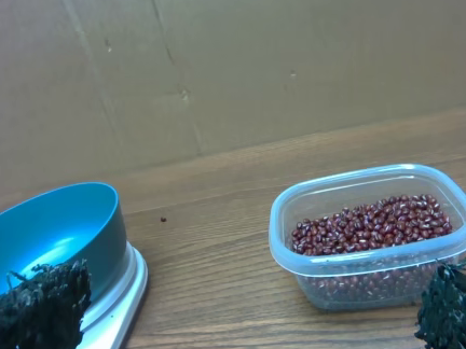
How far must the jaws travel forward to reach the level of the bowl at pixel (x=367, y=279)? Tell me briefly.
Looks like 12.3 centimeters.

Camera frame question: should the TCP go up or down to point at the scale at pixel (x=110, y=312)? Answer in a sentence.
Shift down.

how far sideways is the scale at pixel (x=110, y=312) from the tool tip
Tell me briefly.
About 13.6 centimeters to the left, I think.

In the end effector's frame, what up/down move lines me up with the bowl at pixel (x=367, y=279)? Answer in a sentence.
Shift 11.7 centimeters down.

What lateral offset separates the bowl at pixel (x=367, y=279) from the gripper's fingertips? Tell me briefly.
7.7 centimeters to the right, more or less.

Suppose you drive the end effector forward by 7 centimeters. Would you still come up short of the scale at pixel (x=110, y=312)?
Yes.

